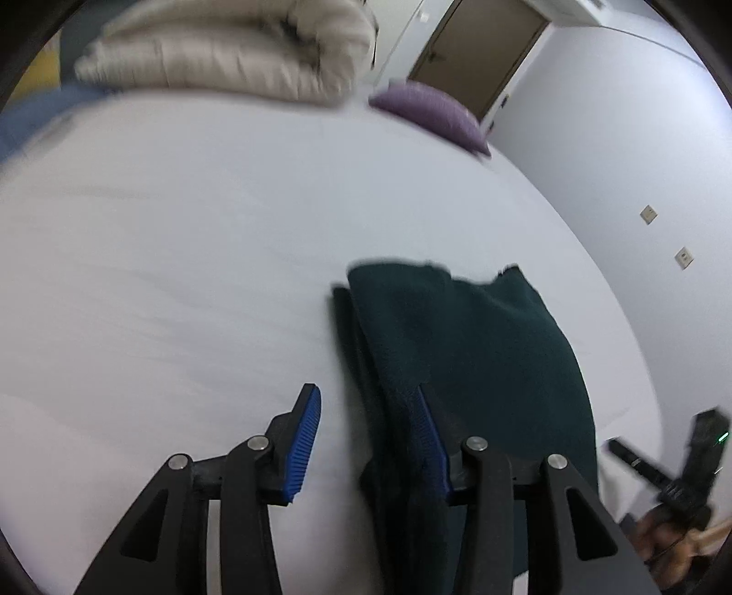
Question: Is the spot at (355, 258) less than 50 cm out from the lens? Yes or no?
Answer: yes

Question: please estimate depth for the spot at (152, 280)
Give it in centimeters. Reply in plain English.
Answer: Close to 16.3 cm.

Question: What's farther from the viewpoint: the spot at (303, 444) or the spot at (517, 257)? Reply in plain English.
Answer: Probably the spot at (517, 257).

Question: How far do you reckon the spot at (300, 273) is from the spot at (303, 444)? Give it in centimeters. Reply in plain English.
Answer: About 15.9 cm.

